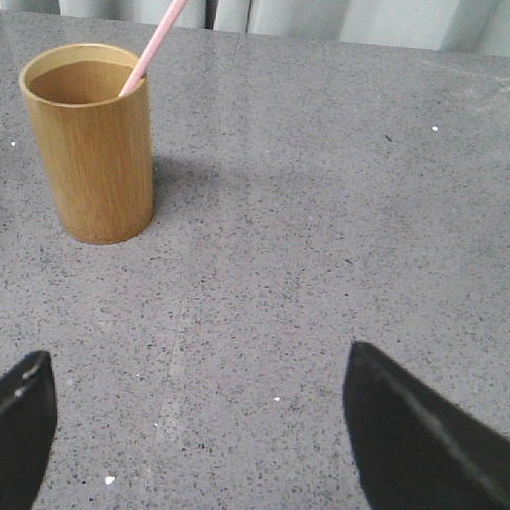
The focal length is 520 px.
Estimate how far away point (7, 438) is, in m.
0.087
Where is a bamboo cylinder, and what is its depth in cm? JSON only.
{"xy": [91, 133], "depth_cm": 33.3}
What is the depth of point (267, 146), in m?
0.507
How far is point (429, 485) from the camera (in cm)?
7.8
